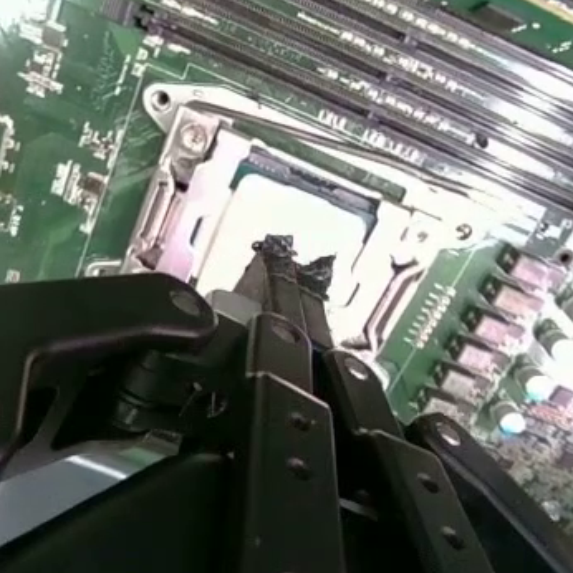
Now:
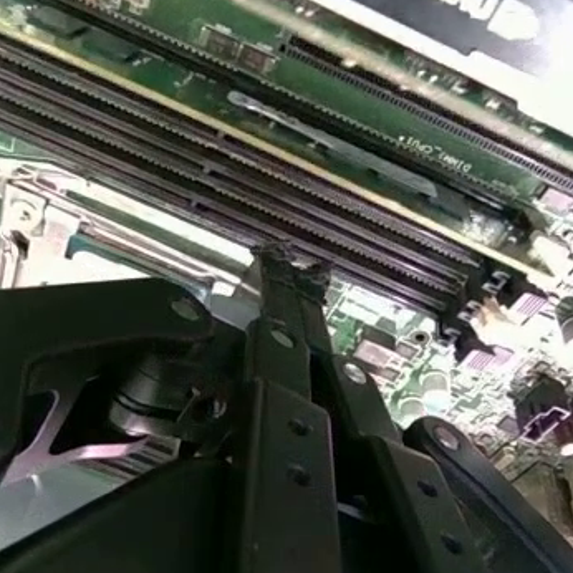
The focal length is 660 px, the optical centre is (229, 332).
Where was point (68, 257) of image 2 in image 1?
[233, 186]
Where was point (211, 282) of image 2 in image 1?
[374, 205]
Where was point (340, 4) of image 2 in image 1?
out of view
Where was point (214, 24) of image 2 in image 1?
out of view
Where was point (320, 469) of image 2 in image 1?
on the gripper
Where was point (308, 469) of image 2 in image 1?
on the gripper
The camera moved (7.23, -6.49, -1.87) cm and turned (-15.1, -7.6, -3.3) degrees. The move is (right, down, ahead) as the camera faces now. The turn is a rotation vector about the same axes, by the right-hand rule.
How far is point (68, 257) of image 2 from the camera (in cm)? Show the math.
In image 1: (233, 186)
Lens distortion: small
With the camera's turn undone = (233, 186) rotated by (15.1, 7.6, 3.3) degrees = (341, -12)
Shift in x = 341 - 68 = 273 px
Pixels from centre = 341 - 229 = 112 px
Depth = (focal length * move right - pixels from centre * move ahead) / shift = (660 * 7.23 - 112 * (-1.87)) / 273 = (4771.8 - (-209.44)) / 273 = 4981.24 / 273 = 18.2 cm
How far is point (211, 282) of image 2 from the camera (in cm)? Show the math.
In image 1: (374, 205)
Lens distortion: small
With the camera's turn undone = (374, 205) rotated by (15.1, 7.6, 3.3) degrees = (502, 13)
Shift in x = 502 - 211 = 291 px
Pixels from centre = 502 - 229 = 273 px
Depth = (focal length * move right - pixels from centre * move ahead) / shift = (660 * 7.23 - 273 * (-1.87)) / 291 = (4771.8 - (-510.51)) / 291 = 5282.31 / 291 = 18.2 cm
